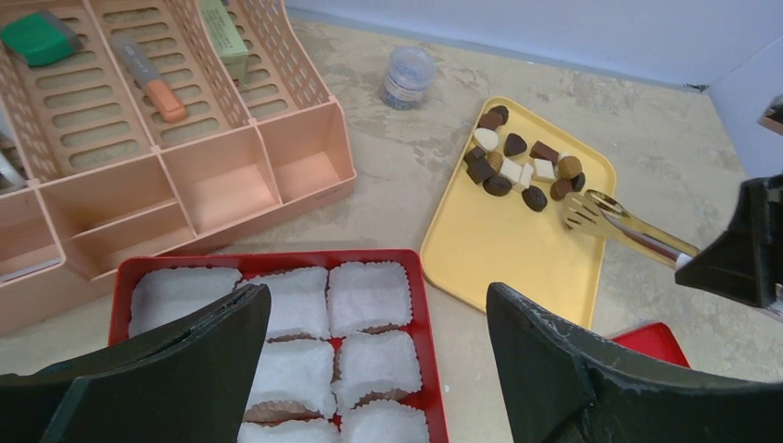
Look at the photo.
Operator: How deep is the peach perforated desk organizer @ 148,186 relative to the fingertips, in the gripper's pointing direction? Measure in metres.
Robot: 0.172 m
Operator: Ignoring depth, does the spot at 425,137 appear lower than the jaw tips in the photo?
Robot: no
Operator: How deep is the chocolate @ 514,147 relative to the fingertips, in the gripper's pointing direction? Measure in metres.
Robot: 0.347 m
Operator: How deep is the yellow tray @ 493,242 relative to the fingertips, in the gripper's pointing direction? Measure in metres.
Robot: 0.224 m
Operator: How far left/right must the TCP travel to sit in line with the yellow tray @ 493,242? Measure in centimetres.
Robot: right: 12.3 cm
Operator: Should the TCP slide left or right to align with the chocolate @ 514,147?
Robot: right
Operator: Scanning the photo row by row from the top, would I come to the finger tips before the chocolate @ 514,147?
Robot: no
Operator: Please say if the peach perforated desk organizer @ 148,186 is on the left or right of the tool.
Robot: left
